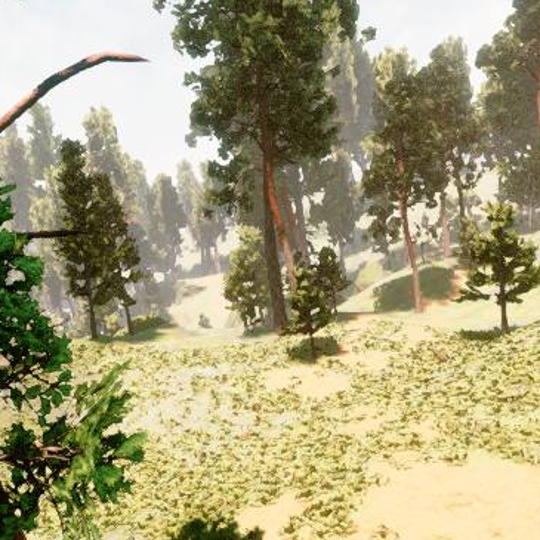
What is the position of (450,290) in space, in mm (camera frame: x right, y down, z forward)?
(19831, 2769, 57564)

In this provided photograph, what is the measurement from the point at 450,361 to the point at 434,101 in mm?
46682

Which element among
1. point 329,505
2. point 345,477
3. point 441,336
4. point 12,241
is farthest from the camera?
point 441,336

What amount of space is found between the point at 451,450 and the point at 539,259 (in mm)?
43956

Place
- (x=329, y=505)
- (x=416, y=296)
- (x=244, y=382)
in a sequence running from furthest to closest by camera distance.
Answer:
(x=416, y=296) > (x=244, y=382) > (x=329, y=505)

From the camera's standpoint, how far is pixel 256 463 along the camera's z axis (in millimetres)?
20243

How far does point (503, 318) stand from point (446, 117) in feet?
129

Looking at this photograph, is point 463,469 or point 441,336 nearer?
point 463,469

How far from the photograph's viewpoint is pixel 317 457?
62.9 ft

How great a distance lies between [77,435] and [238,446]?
72.4 feet

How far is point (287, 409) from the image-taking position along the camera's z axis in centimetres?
2600

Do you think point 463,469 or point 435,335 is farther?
point 435,335

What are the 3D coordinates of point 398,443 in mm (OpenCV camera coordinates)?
(4735, 6639, 18332)

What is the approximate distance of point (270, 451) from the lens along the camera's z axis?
21.3 metres

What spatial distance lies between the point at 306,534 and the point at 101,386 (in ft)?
44.2

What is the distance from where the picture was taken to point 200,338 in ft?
143

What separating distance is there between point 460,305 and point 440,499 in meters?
39.7

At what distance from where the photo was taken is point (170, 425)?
87.0 ft

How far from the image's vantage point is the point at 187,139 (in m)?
75.6

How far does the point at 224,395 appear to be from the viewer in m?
28.9

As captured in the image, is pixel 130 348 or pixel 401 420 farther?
pixel 130 348

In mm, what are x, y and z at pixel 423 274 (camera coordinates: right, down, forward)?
(18039, 977, 61332)

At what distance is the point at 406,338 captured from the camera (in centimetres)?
3400
